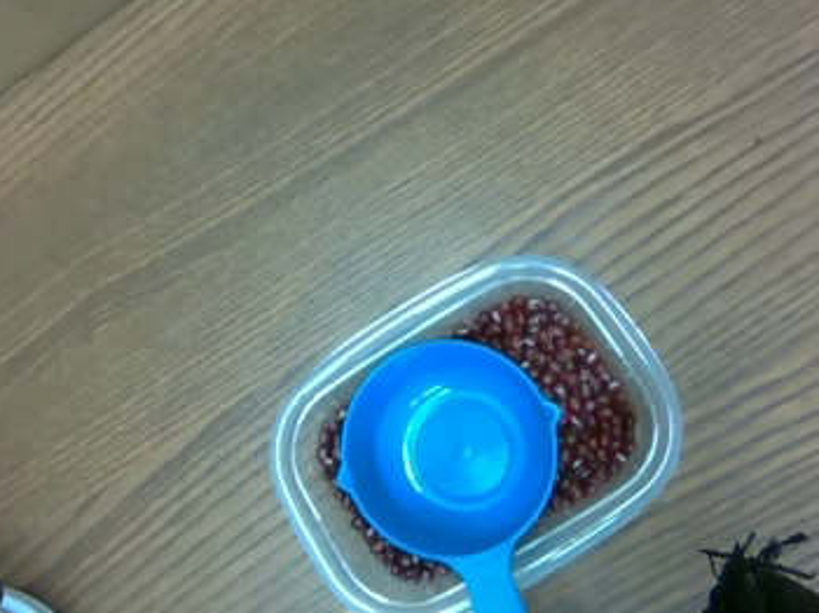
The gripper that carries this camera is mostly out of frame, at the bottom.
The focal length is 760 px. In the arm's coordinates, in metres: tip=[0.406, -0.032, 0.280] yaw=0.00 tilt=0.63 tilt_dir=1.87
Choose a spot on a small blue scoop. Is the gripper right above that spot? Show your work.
Small blue scoop: at (452, 422)
Going straight down, the gripper lands at: (462, 495)
Offset right in the image ≈ -0.004 m
Offset up in the image ≈ 0.030 m
Image right, in the arm's axes = (cos(yaw), sin(yaw)) = (cos(0.00), sin(0.00)) = (1.000, 0.000)
Image up, in the arm's axes = (-sin(yaw), cos(yaw)) = (0.000, 1.000)
Move = offset right · image right + offset up · image up = -0.004 · (1.000, 0.000) + 0.030 · (0.000, 1.000) = (-0.004, 0.030) m
Target = tip + move = (0.406, -0.032) + (-0.004, 0.030) = (0.402, -0.002) m
Distance to move = √((-0.004)² + 0.030²) = 0.030 m
Lined up (within 0.02 m)? 0.030 ≥ 0.02, so no
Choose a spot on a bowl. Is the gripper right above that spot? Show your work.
Bowl: at (394, 602)
Going straight down, the gripper lands at: (462, 495)
Offset right in the image ≈ -0.027 m
Offset up in the image ≈ -0.042 m
Image right, in the arm's axes = (cos(yaw), sin(yaw)) = (cos(0.00), sin(0.00)) = (1.000, 0.000)
Image up, in the arm's axes = (-sin(yaw), cos(yaw)) = (0.000, 1.000)
Move = offset right · image right + offset up · image up = -0.027 · (1.000, 0.000) + (-0.042) · (0.000, 1.000) = (-0.027, -0.042) m
Target = tip + move = (0.406, -0.032) + (-0.027, -0.042) = (0.379, -0.074) m
Distance to move = √((-0.027)² + (-0.042)²) = 0.050 m
Lined up (within 0.02 m)? 0.050 ≥ 0.02, so no
